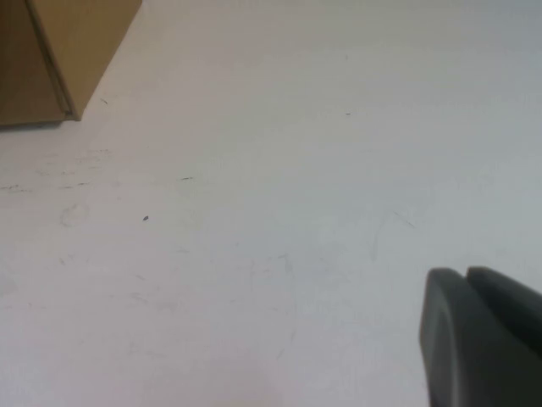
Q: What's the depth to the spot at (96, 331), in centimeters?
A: 26.8 centimeters
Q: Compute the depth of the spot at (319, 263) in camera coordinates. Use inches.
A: 11.4 inches
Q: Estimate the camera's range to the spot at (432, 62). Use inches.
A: 18.1 inches
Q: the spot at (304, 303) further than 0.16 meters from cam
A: yes
